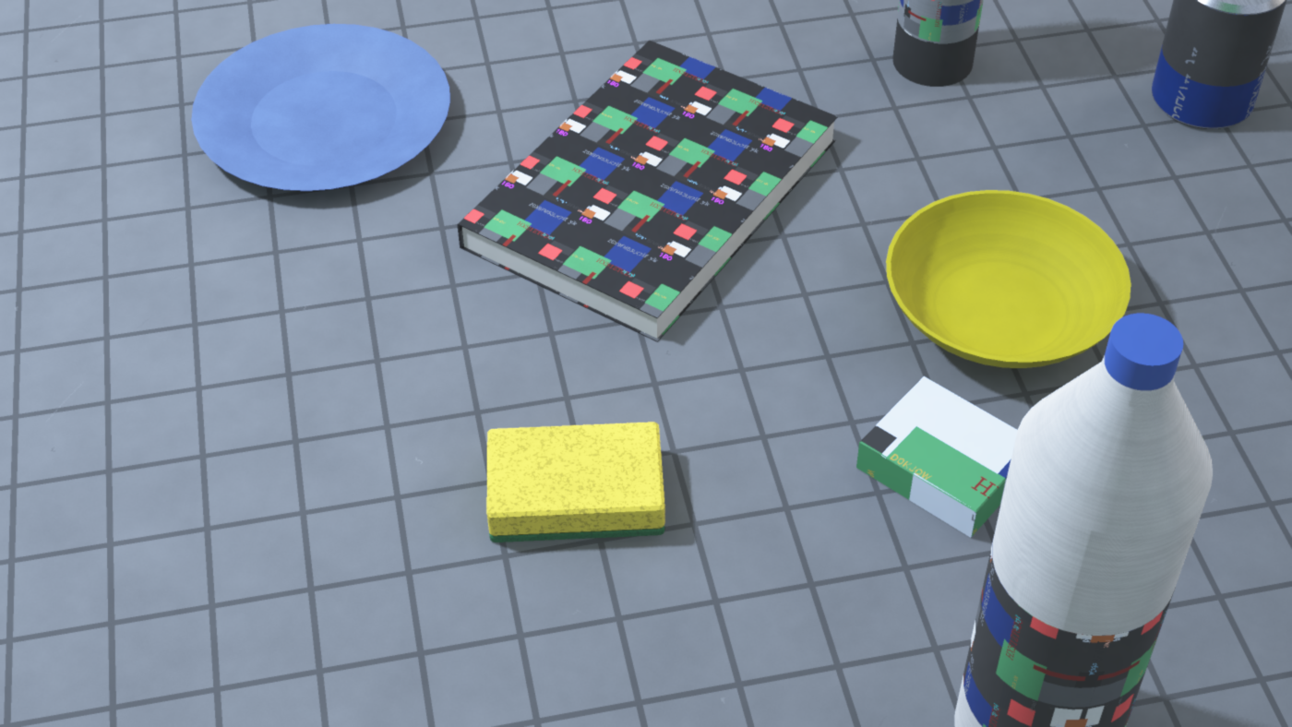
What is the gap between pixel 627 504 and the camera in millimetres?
1080

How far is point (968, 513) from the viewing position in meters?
1.082

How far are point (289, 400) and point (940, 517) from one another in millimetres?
412

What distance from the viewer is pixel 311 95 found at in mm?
1365

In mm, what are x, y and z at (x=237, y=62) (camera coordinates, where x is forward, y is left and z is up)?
(1373, 302, 223)

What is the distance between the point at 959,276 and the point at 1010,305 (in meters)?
0.041

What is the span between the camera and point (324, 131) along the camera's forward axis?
1.338 meters

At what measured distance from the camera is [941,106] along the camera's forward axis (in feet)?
4.457

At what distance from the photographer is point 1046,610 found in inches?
33.99

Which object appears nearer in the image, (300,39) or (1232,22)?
(1232,22)

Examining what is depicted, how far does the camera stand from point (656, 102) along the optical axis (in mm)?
1327

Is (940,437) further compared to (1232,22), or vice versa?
(1232,22)

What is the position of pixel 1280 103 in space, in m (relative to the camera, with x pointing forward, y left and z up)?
(1.358, -0.464, 0.190)

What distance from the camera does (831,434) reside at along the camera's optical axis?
3.773 ft

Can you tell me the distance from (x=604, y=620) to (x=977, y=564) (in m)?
0.220

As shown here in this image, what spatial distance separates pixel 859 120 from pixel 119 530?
0.596 meters
